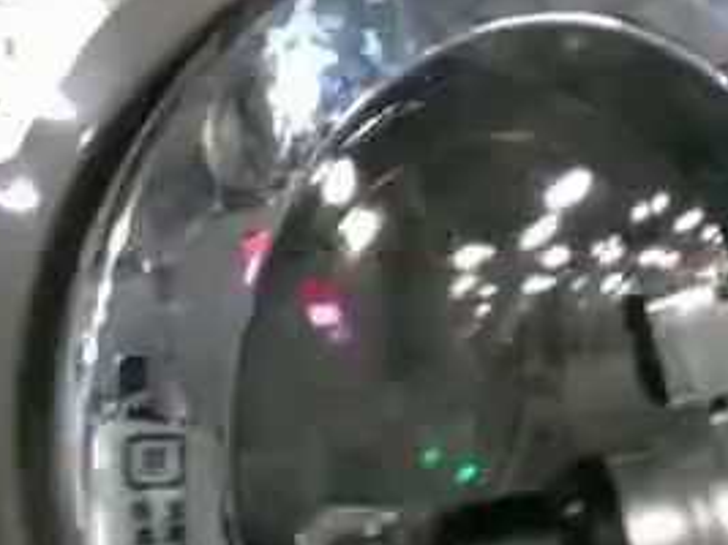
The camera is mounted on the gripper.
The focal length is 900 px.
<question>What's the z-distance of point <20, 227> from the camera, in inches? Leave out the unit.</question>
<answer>19.4</answer>
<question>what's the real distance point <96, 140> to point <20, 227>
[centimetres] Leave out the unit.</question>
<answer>6.3</answer>
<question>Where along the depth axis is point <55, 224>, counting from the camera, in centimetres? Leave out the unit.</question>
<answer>50.0</answer>
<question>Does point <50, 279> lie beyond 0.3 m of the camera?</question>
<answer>Yep.</answer>
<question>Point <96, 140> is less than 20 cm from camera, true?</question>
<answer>Nope.</answer>
